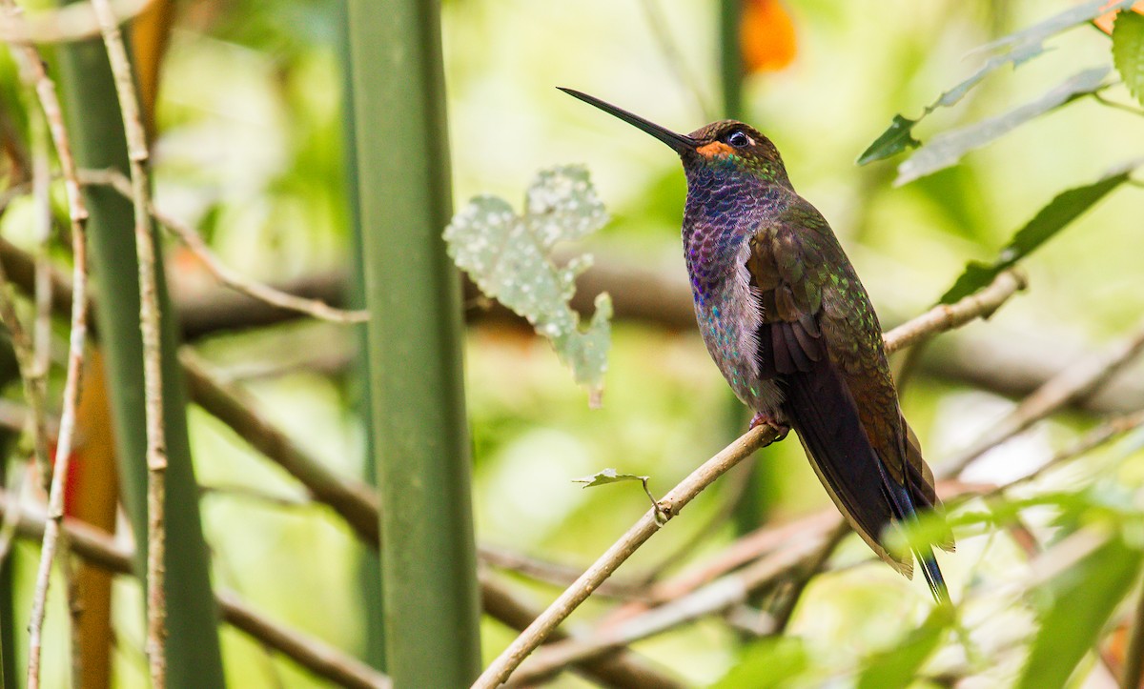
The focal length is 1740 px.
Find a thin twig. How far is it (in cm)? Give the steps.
Pixel: (715, 472)
Opposite edges: (477, 678), (1012, 274)
Apparent span = √((1012 - 477)² + (678 - 274)²) = 670 px
Physical span ≈ 11.6 cm
Distance from the camera = focal length · physical span / apparent span = 1740 · 11.6 / 670 = 30.1 cm
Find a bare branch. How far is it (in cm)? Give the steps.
Pixel: (679, 609)
Opposite edges: (511, 682), (847, 529)
Apparent span = √((847 - 511)² + (682 - 529)²) = 369 px
Physical span ≈ 10.1 cm
Distance from the camera = focal length · physical span / apparent span = 1740 · 10.1 / 369 = 47.6 cm
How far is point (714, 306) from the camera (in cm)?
38.9
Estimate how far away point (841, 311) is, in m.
0.374
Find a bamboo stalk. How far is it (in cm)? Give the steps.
Pixel: (127, 374)
Opposite edges: (76, 45), (200, 685)
Apparent span = √((200 - 76)² + (685 - 45)²) = 652 px
Physical span ≈ 12.7 cm
Distance from the camera = focal length · physical span / apparent span = 1740 · 12.7 / 652 = 33.9 cm
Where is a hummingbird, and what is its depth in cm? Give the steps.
Pixel: (799, 331)
Opposite edges: (565, 89), (940, 601)
Apparent span = √((940 - 565)² + (601 - 89)²) = 635 px
Physical span ≈ 13.7 cm
Distance from the camera = focal length · physical span / apparent span = 1740 · 13.7 / 635 = 37.5 cm
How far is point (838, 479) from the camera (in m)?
0.351
